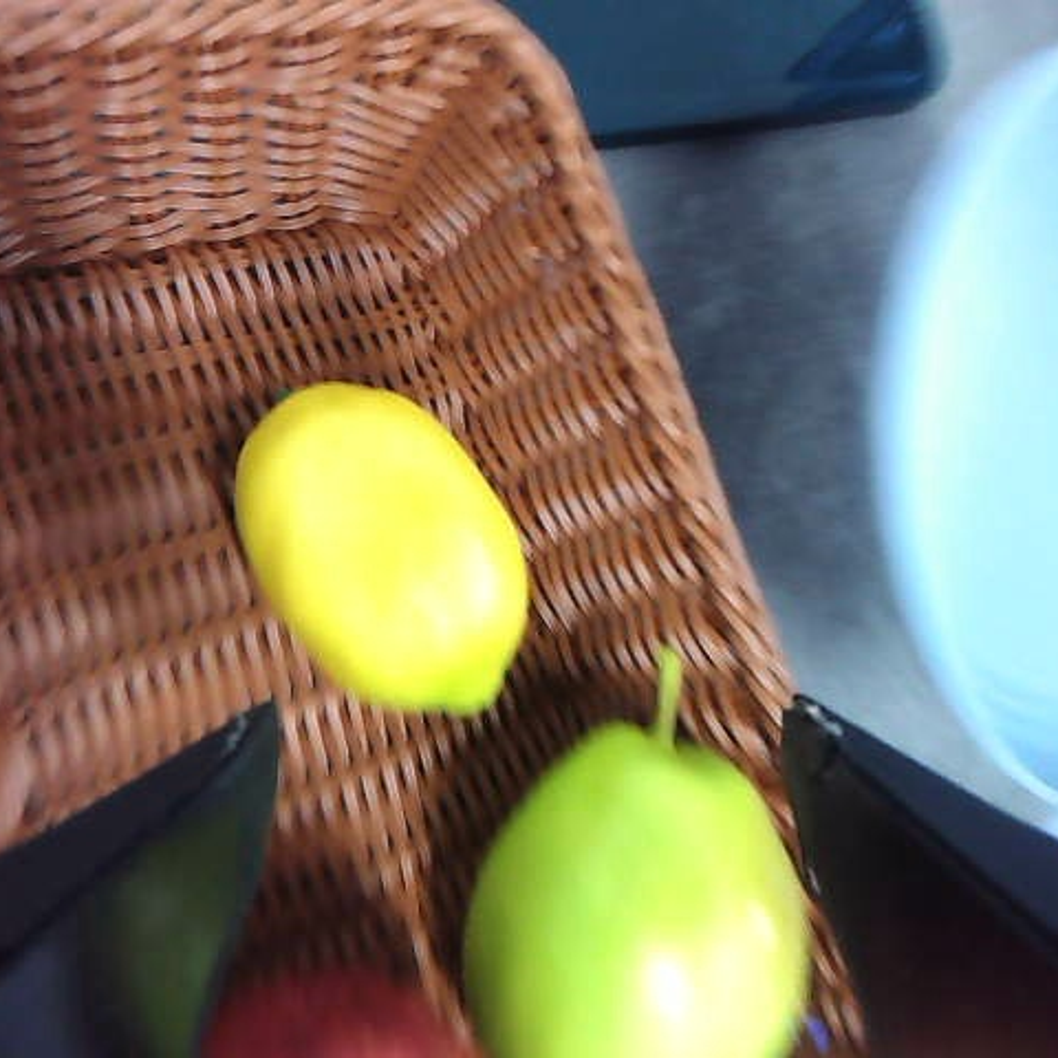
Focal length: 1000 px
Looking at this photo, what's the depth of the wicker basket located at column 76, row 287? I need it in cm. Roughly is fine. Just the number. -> 24
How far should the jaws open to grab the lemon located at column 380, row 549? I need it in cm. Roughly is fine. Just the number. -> 5
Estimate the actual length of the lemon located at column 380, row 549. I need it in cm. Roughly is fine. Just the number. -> 8
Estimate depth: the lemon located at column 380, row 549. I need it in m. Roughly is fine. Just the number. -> 0.21
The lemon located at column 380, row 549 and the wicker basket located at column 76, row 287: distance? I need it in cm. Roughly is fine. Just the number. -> 10
